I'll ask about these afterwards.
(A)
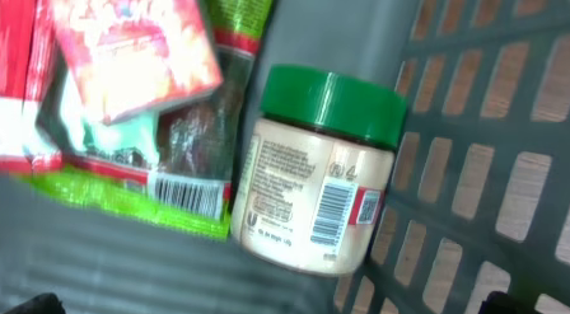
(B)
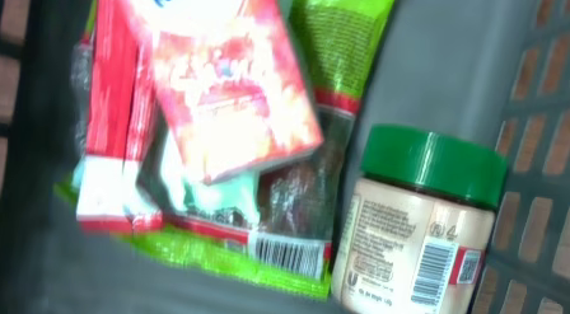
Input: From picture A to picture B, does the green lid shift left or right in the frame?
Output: right
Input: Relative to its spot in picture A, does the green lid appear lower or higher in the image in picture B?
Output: lower
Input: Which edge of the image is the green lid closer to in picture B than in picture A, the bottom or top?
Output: bottom
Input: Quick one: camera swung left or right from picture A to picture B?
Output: left
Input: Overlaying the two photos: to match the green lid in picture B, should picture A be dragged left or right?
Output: right
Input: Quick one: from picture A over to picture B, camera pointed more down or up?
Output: up
